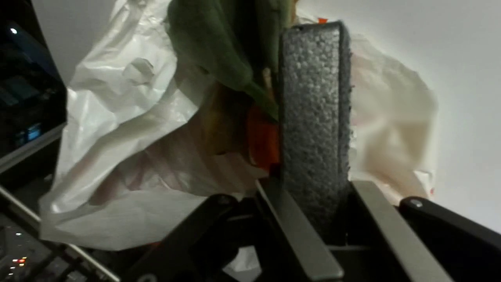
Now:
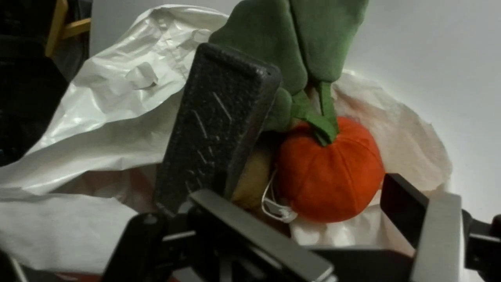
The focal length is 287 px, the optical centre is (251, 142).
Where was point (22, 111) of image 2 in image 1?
out of view
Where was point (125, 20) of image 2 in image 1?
out of view
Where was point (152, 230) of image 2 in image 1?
on the gripper
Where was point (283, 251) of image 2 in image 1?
on the gripper
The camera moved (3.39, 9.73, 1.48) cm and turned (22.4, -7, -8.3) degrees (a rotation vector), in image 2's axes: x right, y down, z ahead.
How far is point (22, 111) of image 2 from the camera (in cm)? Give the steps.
Same point in image 1: out of view, so can't triangulate
Depth ≈ 220.6 cm
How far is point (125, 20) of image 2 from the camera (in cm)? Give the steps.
Same point in image 1: out of view, so can't triangulate
Depth ≈ 39.0 cm
